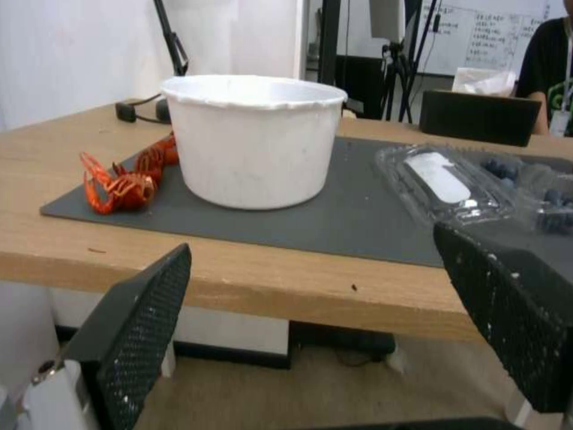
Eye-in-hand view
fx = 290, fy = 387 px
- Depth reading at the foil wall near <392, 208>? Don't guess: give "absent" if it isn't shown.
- absent
- Quick one: depth of the big round white bowl near <253, 140>? Don't guess: give "absent" if it isn't shown.
- Approximately 0.282 m.
- What depth would a depth sensor at the camera report for the point at <551, 108>?
- Approximately 1.633 m.
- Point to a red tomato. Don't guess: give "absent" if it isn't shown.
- absent
